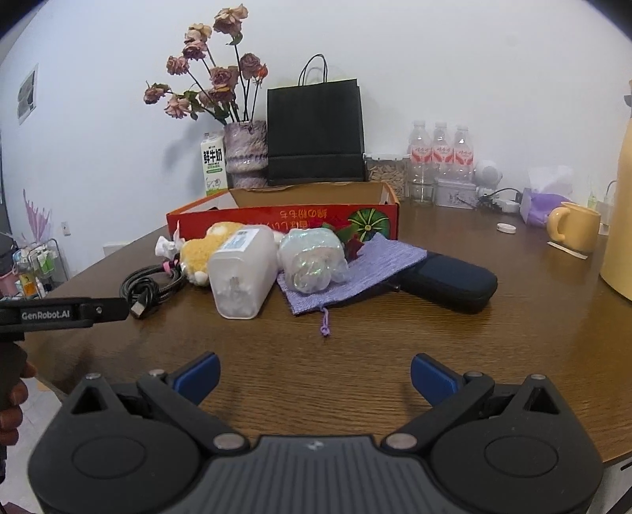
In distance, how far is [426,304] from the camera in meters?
0.266

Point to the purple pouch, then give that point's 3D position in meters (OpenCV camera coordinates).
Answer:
(356, 272), at (0.040, -0.013, 0.297)

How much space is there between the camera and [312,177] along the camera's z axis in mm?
739

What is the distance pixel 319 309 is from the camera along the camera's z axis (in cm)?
26.6

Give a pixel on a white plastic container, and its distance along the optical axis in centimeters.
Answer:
[241,272], 24.1 centimeters

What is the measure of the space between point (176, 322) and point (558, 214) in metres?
0.609

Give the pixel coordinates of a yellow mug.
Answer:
(575, 231)

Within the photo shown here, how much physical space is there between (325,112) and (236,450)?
770mm

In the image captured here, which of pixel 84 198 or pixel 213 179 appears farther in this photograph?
pixel 84 198

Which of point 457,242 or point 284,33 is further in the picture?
point 284,33

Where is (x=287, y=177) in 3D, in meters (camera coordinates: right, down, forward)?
(-0.079, -0.291, 0.755)

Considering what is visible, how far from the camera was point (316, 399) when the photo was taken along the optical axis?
175 mm

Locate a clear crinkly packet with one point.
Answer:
[314,258]

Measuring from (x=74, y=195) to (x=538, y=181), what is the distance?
6.281 feet

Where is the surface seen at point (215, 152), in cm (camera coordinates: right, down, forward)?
(-30.4, -39.8, 78.1)

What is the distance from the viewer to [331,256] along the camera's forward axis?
0.262m

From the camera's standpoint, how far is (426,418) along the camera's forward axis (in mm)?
65

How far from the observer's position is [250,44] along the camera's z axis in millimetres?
682

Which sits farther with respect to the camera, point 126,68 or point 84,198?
point 84,198

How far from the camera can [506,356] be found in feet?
0.621

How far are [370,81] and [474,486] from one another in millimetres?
899

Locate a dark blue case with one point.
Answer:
(450, 282)

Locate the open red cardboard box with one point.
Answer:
(284, 215)
